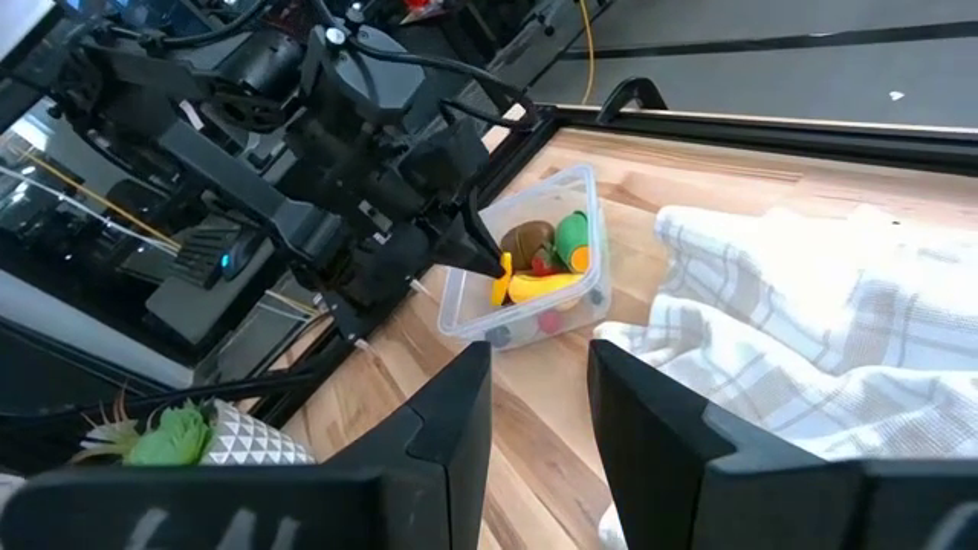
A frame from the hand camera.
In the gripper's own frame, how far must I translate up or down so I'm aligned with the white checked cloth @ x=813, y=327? 7.6 cm down
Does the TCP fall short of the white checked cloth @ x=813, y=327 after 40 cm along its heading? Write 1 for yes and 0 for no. 0
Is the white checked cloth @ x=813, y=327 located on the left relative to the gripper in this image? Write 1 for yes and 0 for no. 0
